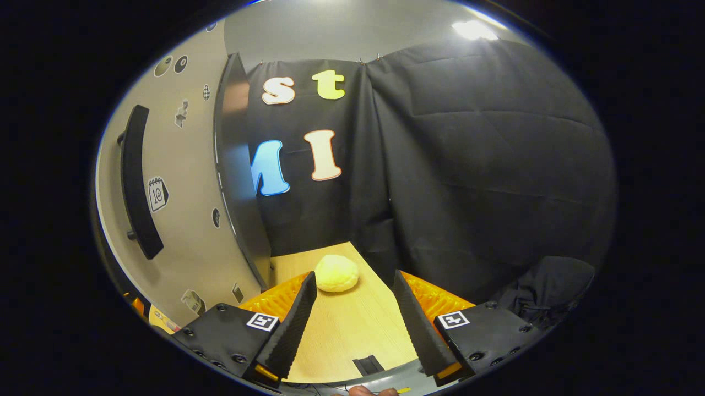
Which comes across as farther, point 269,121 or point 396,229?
point 396,229

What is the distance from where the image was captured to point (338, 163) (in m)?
0.869

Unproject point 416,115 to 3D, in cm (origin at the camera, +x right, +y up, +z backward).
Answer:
(29.2, 45.2, -68.1)

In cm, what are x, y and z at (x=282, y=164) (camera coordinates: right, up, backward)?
(-32.4, 19.6, -74.6)

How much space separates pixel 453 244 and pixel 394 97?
866 millimetres

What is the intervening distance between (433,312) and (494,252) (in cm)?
74.6

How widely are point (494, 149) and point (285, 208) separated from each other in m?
0.941

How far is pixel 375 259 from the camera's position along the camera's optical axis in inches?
39.49

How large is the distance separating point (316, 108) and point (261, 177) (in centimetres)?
48.4

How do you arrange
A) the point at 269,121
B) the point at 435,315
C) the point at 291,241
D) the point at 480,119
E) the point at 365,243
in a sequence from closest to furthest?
the point at 435,315, the point at 480,119, the point at 269,121, the point at 291,241, the point at 365,243

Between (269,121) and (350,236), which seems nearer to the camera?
(269,121)

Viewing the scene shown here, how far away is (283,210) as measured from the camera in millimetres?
785

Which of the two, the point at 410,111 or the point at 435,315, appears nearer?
the point at 435,315

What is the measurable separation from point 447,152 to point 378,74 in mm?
684

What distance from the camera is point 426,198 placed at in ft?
2.445

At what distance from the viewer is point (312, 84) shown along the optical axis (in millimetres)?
729

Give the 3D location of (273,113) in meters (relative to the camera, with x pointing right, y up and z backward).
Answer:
(-0.381, 0.481, -0.675)

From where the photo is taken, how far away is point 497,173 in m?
0.485

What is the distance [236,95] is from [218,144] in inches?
8.94

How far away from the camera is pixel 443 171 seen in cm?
66.4

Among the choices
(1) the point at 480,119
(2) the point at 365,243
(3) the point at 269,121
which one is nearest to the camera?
(1) the point at 480,119

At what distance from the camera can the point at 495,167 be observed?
48.6 cm

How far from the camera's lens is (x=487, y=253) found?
56.4cm
